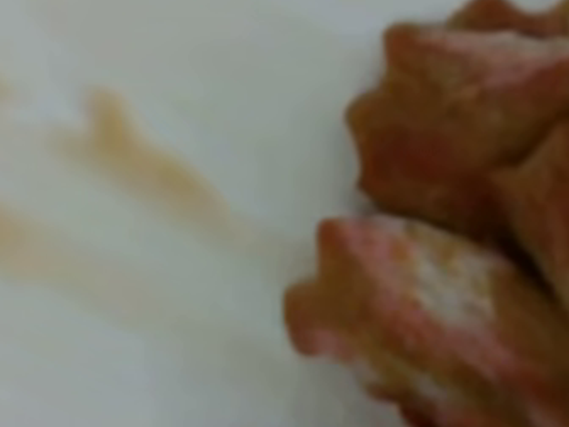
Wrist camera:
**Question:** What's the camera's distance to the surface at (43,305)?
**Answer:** 16.8 centimetres, roughly.

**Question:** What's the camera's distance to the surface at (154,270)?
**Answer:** 17.2 centimetres, roughly.

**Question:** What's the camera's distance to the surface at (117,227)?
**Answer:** 17.1 centimetres, roughly.

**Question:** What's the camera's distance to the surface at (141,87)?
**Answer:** 17.4 centimetres, roughly.

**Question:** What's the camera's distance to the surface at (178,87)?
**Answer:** 17.5 centimetres, roughly.

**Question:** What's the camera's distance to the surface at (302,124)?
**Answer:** 17.8 centimetres, roughly.

